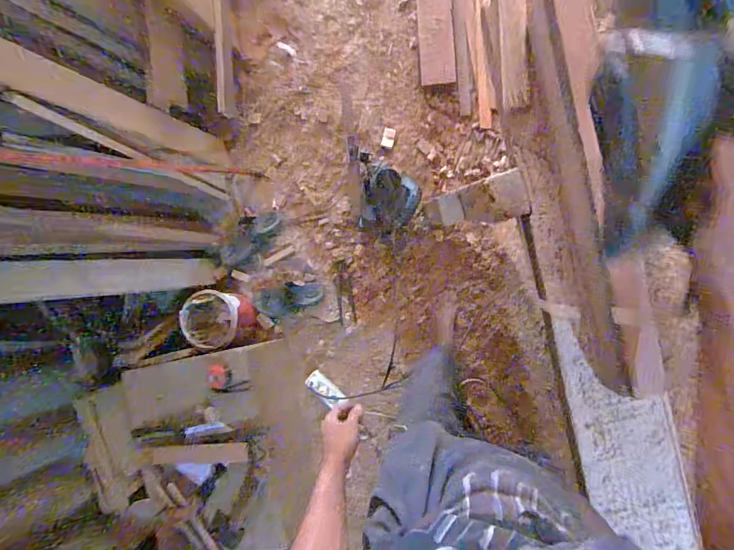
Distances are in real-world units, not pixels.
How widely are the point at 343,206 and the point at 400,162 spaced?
0.241m

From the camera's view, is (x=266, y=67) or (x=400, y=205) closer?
(x=400, y=205)

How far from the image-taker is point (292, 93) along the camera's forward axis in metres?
1.561

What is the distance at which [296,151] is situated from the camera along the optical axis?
1.563 metres

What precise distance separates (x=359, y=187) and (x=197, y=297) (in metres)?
0.629

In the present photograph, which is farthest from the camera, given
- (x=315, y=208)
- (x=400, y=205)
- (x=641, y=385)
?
(x=315, y=208)

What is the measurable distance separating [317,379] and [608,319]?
1021 mm

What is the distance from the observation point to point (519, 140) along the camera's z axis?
61.9 cm

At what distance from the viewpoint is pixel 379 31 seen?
59.63 inches

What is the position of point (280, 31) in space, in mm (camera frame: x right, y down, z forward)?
(-295, -850, 1581)

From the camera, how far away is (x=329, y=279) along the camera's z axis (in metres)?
1.517

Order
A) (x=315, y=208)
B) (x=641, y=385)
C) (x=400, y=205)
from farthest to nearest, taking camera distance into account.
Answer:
(x=315, y=208) → (x=400, y=205) → (x=641, y=385)

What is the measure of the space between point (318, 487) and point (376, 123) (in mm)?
1196

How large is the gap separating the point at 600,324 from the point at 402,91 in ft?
3.698

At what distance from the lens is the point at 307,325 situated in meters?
1.521

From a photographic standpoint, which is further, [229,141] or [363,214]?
[229,141]

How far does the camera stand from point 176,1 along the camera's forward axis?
1.424m

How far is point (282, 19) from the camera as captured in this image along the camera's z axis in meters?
1.583

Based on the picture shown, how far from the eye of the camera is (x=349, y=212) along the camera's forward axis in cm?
148.5

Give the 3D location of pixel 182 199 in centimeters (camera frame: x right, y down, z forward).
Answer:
(-63.5, -26.0, 156.4)

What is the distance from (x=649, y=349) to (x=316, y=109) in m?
1.279

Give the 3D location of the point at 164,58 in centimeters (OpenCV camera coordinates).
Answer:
(-61.6, -66.0, 140.9)

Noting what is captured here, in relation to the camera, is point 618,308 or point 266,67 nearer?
point 618,308
